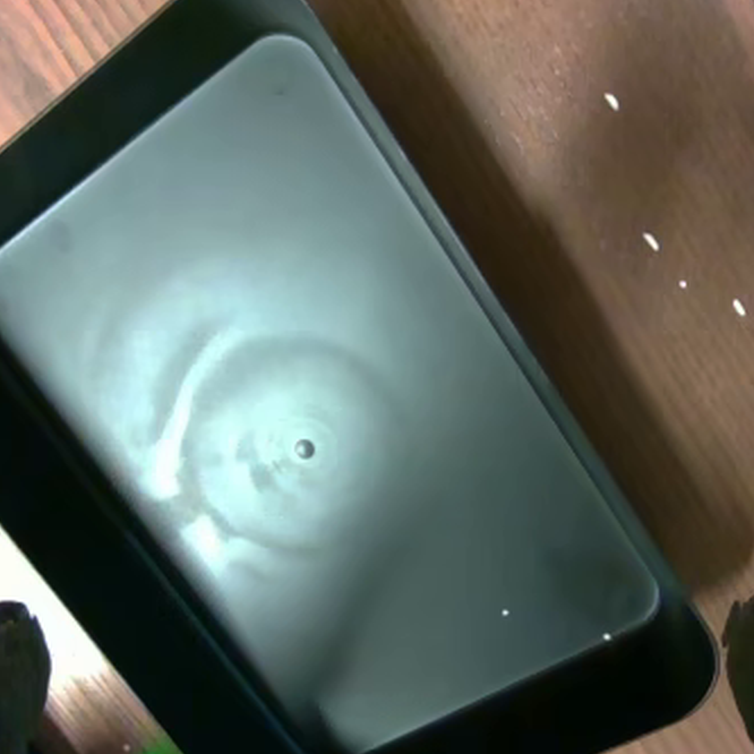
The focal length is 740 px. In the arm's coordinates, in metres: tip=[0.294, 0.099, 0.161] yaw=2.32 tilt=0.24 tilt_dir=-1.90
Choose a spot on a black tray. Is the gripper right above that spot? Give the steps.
Black tray: at (195, 345)
Spot straight below the gripper: (431, 357)
Gap right in the picture ≈ -0.087 m
Gap up in the picture ≈ 0.000 m
Picture right, in the arm's axes = (cos(yaw), sin(yaw)) = (cos(2.32), sin(2.32)) = (-0.681, 0.732)
Picture up, in the arm's axes = (-sin(yaw), cos(yaw)) = (-0.732, -0.681)
Move = gap right · picture right + gap up · picture up = -0.087 · (-0.681, 0.732) + 0.000 · (-0.732, -0.681) = (0.059, -0.064) m
Target = tip + move = (0.294, 0.099) + (0.059, -0.064) = (0.353, 0.035) m
Length of the move = √(0.059² + (-0.064)²) = 0.087 m
Lined up (within 0.02 m)? 0.087 ≥ 0.02, so no
